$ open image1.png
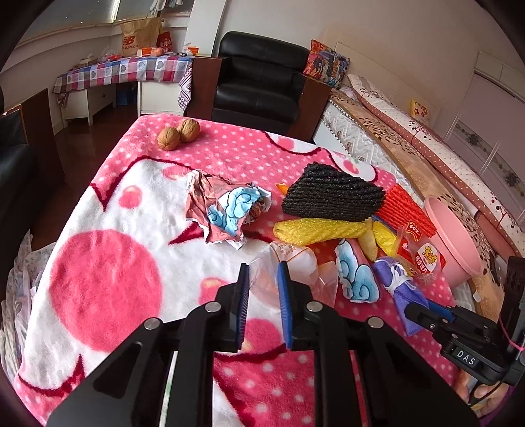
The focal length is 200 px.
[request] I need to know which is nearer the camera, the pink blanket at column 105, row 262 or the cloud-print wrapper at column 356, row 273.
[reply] Of the cloud-print wrapper at column 356, row 273 and the pink blanket at column 105, row 262, the one nearer the lens is the pink blanket.
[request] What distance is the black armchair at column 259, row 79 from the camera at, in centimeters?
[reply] The depth at the black armchair at column 259, row 79 is 134.8cm.
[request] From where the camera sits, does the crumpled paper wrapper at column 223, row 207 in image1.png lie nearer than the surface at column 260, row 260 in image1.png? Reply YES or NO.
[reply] NO
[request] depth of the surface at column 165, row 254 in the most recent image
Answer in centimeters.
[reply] The distance from the camera to the surface at column 165, row 254 in the most recent image comes out to 15.5cm.
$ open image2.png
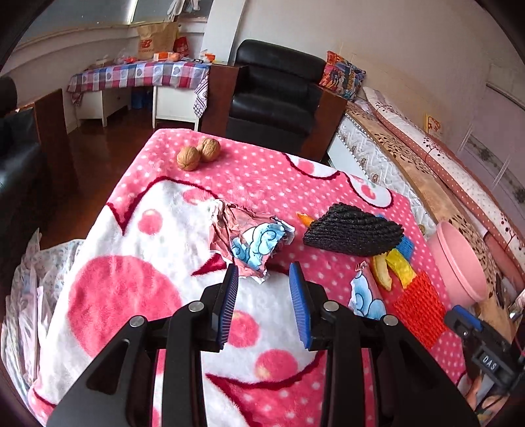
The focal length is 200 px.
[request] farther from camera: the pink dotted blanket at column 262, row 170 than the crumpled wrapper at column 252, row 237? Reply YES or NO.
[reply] YES
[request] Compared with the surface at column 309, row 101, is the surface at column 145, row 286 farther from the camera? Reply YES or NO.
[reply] NO
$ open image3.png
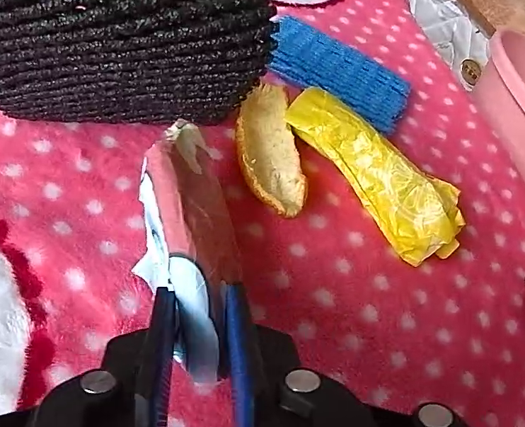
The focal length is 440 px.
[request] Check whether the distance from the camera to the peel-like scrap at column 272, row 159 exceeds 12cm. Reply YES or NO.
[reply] YES
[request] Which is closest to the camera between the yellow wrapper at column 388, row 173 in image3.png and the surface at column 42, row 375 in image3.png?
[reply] The nearer to the camera, of the yellow wrapper at column 388, row 173 in image3.png and the surface at column 42, row 375 in image3.png, is the surface at column 42, row 375 in image3.png.
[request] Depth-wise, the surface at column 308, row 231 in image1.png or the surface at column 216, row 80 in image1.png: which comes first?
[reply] Between the surface at column 308, row 231 in image1.png and the surface at column 216, row 80 in image1.png, the one more in the foreground is the surface at column 308, row 231 in image1.png.
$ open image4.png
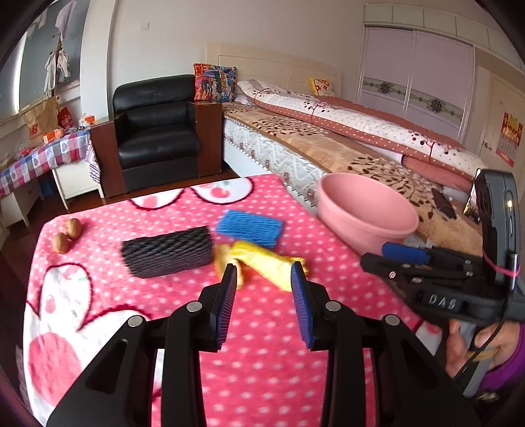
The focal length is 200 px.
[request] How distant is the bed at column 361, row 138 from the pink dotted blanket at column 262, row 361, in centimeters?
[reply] Straight-line distance, the pink dotted blanket at column 262, row 361 to the bed at column 361, row 138: 83.9cm.
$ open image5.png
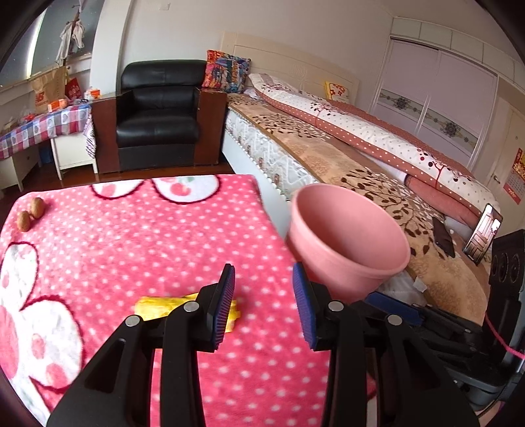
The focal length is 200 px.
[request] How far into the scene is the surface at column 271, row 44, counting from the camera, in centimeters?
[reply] In camera coordinates, the surface at column 271, row 44 has a depth of 140.4cm.
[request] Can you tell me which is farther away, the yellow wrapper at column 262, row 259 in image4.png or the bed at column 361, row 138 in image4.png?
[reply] Seen from the camera, of the yellow wrapper at column 262, row 259 in image4.png and the bed at column 361, row 138 in image4.png the further one is the bed.
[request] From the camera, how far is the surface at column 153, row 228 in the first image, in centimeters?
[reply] The surface at column 153, row 228 in the first image has a depth from the camera of 16.7cm.
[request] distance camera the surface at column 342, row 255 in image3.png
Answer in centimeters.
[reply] The depth at the surface at column 342, row 255 in image3.png is 17.4cm.
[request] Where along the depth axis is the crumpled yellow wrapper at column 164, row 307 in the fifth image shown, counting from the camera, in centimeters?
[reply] Along the camera's viewing axis, the crumpled yellow wrapper at column 164, row 307 in the fifth image shown is 15.0cm out.
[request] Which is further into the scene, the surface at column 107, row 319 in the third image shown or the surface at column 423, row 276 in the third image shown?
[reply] Checking the surface at column 107, row 319 in the third image shown against the surface at column 423, row 276 in the third image shown, the farther from the camera turns out to be the surface at column 423, row 276 in the third image shown.
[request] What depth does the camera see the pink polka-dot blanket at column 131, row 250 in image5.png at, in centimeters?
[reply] In camera coordinates, the pink polka-dot blanket at column 131, row 250 in image5.png has a depth of 21.3cm.
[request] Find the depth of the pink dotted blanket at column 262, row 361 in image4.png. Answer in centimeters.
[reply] The pink dotted blanket at column 262, row 361 in image4.png sits 15.6cm from the camera.
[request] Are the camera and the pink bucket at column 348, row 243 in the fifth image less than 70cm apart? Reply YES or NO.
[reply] YES
